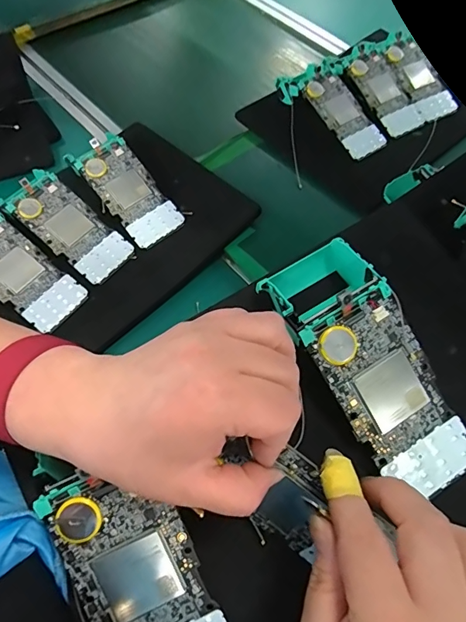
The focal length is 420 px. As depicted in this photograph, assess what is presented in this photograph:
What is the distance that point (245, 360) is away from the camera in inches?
7.71

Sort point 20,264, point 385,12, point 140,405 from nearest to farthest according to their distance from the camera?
1. point 140,405
2. point 20,264
3. point 385,12

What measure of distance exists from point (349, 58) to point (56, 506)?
0.674 metres

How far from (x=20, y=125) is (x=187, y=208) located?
269mm

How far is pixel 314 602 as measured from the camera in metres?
0.192

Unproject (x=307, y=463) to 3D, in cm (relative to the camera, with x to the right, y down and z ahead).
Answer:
(3.9, 7.9, 22.0)

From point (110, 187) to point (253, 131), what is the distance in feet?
0.761

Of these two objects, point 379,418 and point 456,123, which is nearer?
point 379,418

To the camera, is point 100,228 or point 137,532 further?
point 100,228

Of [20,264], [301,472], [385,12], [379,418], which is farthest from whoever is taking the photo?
[385,12]

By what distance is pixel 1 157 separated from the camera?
22.01 inches

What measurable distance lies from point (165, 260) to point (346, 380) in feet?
0.971

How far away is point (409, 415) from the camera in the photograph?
27.5 cm

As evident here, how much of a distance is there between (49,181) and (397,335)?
42.6 cm

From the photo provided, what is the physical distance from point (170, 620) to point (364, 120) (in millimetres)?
607

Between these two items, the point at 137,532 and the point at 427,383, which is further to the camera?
the point at 427,383

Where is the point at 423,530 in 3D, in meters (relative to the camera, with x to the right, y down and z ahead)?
(0.080, 0.093, 0.178)

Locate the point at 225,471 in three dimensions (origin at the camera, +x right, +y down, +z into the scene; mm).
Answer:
(-4, 77, 204)

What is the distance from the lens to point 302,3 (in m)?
1.233

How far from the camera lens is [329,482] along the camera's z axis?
20.5 cm

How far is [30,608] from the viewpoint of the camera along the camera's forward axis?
22.4 centimetres

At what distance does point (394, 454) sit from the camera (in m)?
0.272

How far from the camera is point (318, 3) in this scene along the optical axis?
123.1 centimetres
